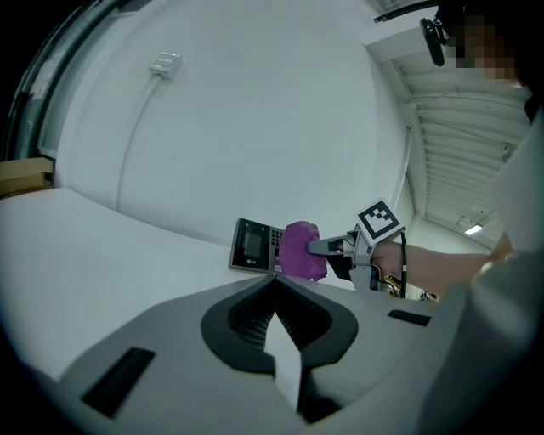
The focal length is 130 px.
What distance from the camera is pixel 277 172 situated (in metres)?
0.477

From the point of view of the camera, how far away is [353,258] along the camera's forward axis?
7.85 inches

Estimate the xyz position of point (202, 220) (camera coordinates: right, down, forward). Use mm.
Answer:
(-244, 13, 410)

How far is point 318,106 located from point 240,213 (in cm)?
58.3

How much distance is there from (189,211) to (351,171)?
2.746 feet

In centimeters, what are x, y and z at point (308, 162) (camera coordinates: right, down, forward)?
(15.1, -23.5, 52.3)

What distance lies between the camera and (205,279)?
21.9cm

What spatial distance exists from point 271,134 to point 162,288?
0.525 metres

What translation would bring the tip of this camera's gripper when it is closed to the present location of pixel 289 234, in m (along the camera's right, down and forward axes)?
(0.030, -0.010, 0.188)

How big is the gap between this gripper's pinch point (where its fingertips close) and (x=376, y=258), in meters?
0.195

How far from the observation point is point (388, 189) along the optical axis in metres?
1.062

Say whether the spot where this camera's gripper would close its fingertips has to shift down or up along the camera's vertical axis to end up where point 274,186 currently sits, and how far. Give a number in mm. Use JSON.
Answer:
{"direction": "up", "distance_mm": 171}

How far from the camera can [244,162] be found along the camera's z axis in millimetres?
416

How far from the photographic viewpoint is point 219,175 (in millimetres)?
394

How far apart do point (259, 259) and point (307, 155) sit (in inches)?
18.03

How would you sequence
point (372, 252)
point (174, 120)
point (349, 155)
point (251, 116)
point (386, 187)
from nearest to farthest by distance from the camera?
point (372, 252), point (174, 120), point (251, 116), point (349, 155), point (386, 187)

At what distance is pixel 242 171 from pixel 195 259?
1.021ft

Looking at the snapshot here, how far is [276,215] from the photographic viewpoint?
0.533 meters

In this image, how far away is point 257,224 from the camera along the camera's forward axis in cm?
34.5

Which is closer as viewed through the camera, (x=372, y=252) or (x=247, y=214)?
(x=372, y=252)

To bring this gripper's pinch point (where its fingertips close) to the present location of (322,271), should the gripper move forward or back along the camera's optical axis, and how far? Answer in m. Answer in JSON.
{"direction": "forward", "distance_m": 0.147}

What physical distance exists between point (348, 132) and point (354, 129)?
6.2cm

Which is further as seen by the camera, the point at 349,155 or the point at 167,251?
the point at 349,155

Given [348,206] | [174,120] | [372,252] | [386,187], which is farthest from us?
[386,187]

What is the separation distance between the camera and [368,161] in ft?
2.398

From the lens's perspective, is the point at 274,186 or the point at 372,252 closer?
the point at 372,252

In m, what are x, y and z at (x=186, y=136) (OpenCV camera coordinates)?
(-0.267, -0.247, 0.312)
